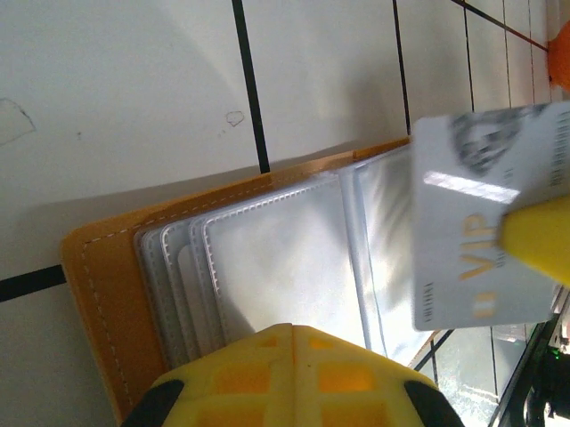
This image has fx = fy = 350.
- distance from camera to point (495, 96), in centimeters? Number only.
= 28.0
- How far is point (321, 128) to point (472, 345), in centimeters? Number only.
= 19.8
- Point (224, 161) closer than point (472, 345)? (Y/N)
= Y
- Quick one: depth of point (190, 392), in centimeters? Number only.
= 6.1
